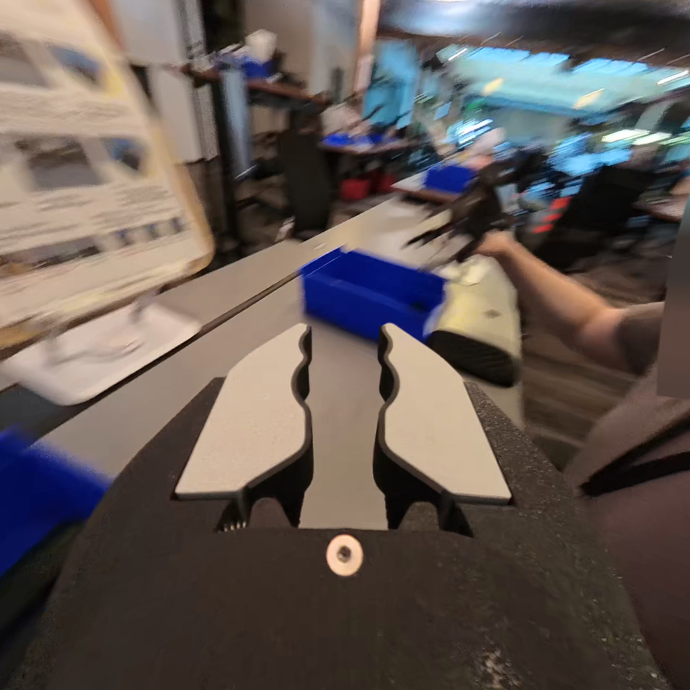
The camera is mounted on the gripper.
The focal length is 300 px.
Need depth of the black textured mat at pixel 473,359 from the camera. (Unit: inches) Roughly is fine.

approx. 24 inches

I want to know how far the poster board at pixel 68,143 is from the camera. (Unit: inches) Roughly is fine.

approx. 14 inches

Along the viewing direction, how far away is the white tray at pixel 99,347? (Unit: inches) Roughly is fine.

approx. 19 inches

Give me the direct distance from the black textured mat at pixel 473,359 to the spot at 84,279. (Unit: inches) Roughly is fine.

approx. 25 inches

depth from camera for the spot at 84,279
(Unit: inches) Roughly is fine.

approx. 14 inches

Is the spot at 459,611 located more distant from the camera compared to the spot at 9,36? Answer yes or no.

no

